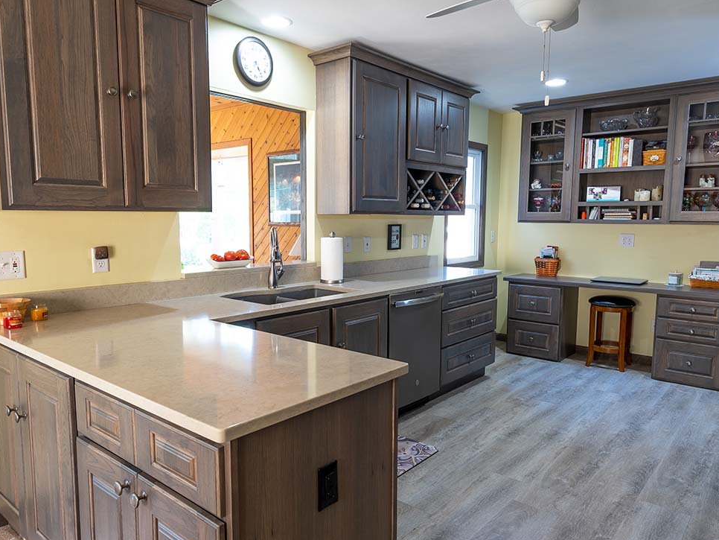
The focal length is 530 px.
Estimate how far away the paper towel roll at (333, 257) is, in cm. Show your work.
Edges: (333, 232), (332, 283)
Actual span ≈ 34.4 cm
Span in the image = √((333 − 332)² + (283 − 232)²) = 51 px
Depth = focal length × actual span / span in the image = 530 × 34.4 / 51 = 357.5 cm
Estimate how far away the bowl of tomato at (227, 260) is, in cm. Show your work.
Edges: (208, 261), (252, 257)
Actual span ≈ 26.6 cm
Span in the image = √((252 − 208)² + (261 − 257)²) = 44 px
Depth = focal length × actual span / span in the image = 530 × 26.6 / 44 = 320.4 cm
